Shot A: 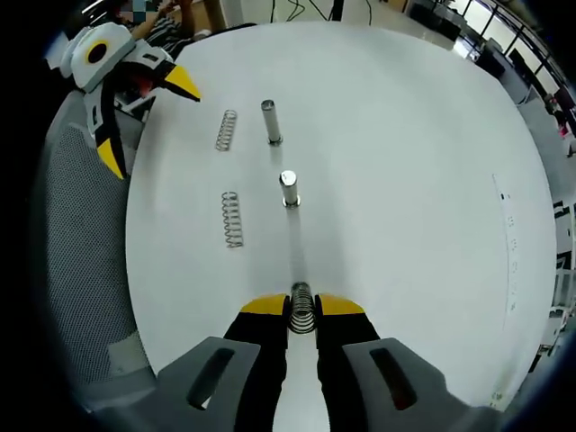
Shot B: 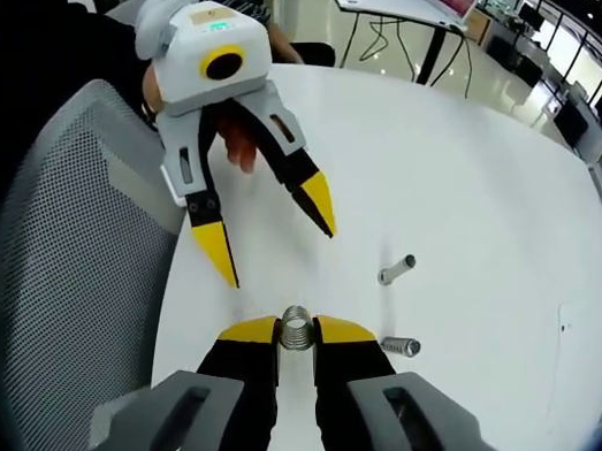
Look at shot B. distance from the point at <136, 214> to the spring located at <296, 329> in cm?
20.6 cm

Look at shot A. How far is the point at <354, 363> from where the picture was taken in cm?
4.5 cm

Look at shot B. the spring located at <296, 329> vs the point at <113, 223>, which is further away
The point at <113, 223>

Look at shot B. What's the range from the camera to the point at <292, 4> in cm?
164.8 cm

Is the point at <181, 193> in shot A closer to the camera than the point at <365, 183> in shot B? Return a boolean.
True

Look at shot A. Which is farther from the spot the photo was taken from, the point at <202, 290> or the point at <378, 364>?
The point at <202, 290>

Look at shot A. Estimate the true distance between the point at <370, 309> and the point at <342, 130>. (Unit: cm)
18.8 cm

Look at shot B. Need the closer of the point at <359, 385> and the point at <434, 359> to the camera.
The point at <359, 385>

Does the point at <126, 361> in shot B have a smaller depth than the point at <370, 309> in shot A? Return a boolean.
False

